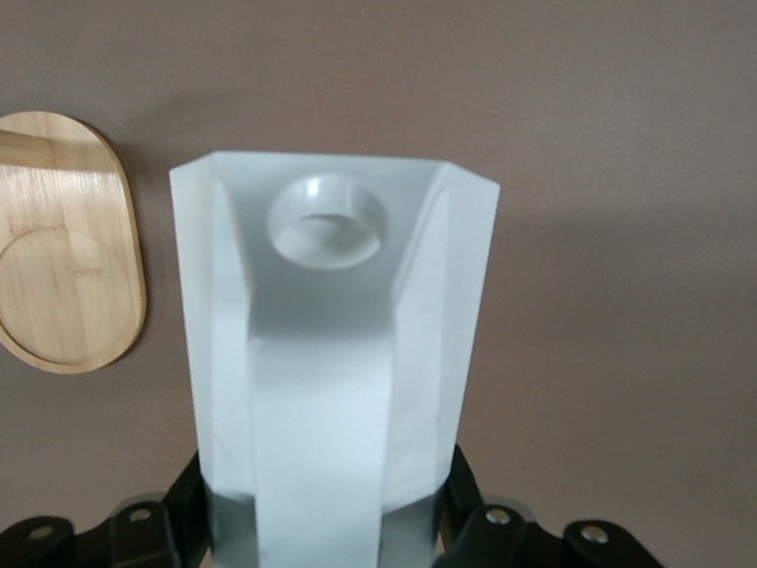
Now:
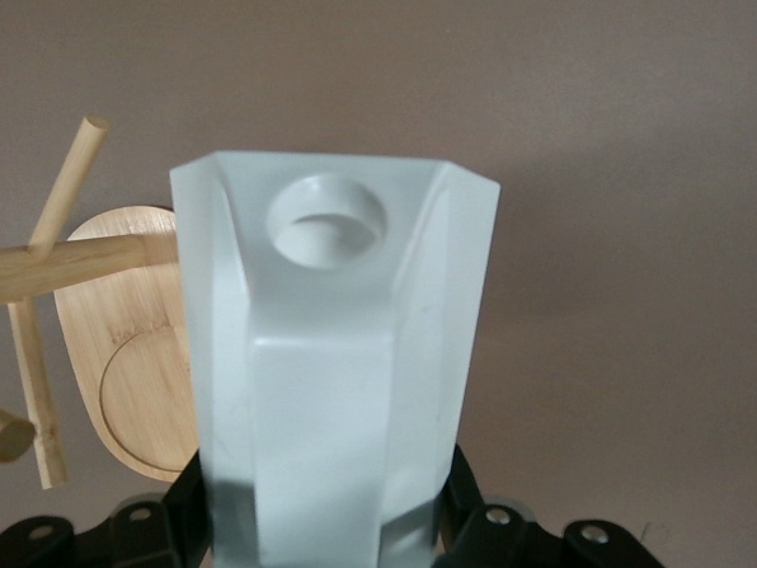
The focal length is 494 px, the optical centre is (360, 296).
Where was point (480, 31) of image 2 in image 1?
[392, 18]
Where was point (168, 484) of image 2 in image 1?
[43, 374]
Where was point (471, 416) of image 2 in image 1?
hidden
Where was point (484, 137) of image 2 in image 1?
[380, 116]
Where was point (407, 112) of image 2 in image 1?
[313, 78]
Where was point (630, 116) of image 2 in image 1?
[517, 124]
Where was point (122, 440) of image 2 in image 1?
[6, 324]
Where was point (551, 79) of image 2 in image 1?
[450, 75]
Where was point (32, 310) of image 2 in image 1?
out of view
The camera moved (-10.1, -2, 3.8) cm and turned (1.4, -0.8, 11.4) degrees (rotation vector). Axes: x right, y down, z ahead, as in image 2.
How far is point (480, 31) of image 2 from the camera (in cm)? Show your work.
In image 1: (392, 18)
Lens distortion: small
Without the rotation = (392, 18) rotated by (-1.4, 0.8, -11.4) degrees = (345, 32)
Shift in x = 345 − 480 = -135 px
Pixels from centre = 345 − 360 = -15 px
Depth = (focal length × move right − pixels from centre × move ahead) ÷ shift = (494 × (-10.1) − (-15) × 3.8) ÷ (-135) = (-4989.4 − (-57)) ÷ (-135) = -4932.4 ÷ (-135) = 36.5 cm
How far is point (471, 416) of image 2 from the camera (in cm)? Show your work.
In image 1: hidden, so can't triangulate
Depth by eye ≈ 41.1 cm
